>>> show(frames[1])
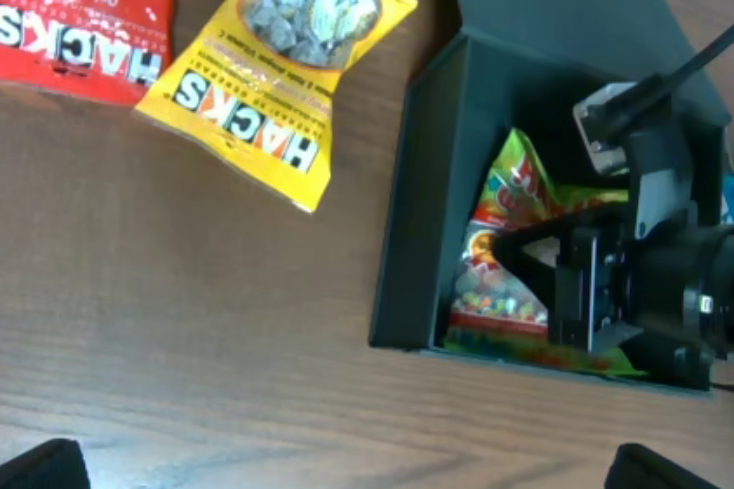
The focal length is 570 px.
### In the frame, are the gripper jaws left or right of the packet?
right

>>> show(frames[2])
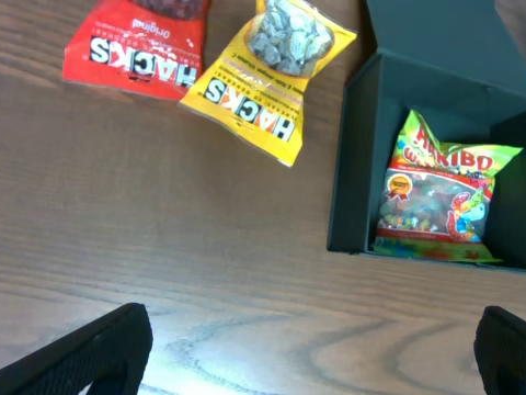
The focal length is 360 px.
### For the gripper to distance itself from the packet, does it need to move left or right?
right

